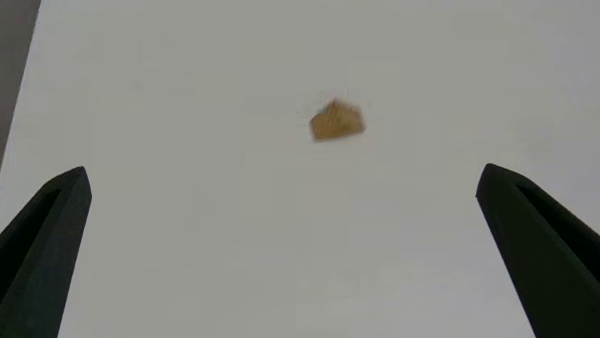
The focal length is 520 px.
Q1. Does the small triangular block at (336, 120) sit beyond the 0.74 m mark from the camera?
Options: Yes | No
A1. No

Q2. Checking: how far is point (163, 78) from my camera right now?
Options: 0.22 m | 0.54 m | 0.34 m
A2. 0.54 m

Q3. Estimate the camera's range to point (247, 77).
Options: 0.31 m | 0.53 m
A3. 0.53 m

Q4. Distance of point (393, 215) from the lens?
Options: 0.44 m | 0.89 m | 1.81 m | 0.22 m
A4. 0.44 m

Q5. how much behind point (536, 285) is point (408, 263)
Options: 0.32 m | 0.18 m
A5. 0.32 m

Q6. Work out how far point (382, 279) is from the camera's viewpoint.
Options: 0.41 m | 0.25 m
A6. 0.41 m

